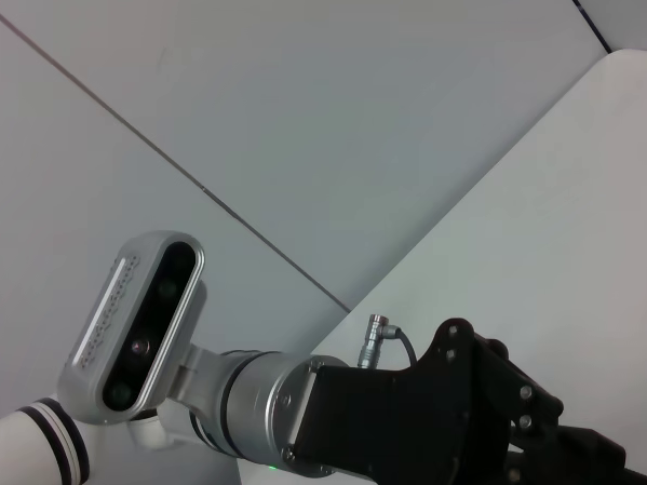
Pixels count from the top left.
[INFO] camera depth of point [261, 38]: 0.608 m
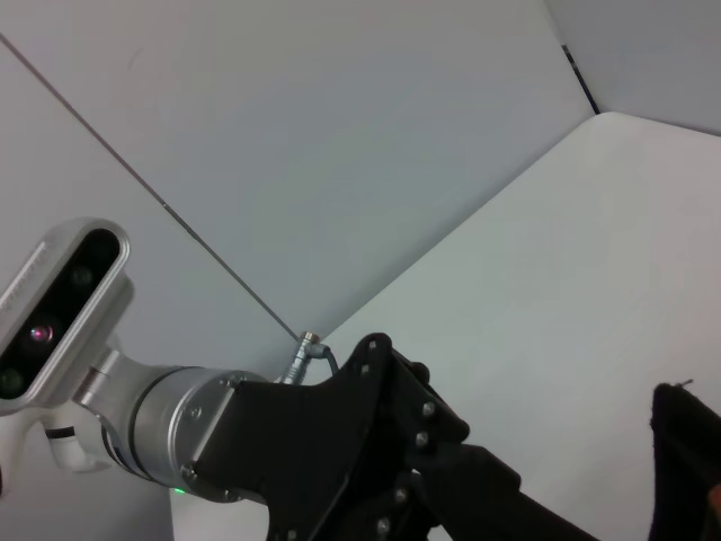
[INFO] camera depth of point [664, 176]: 0.584 m
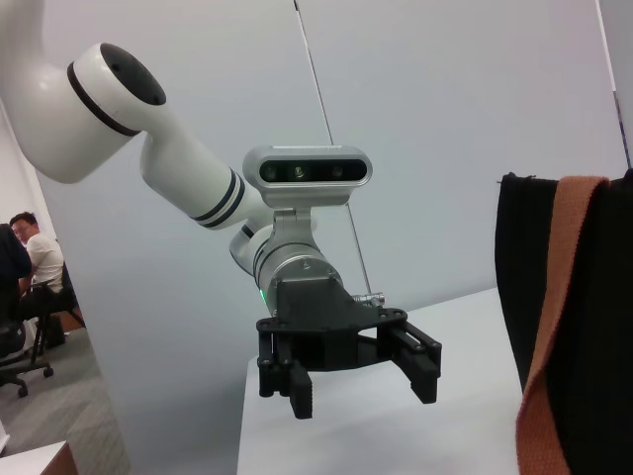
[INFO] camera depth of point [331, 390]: 0.617 m
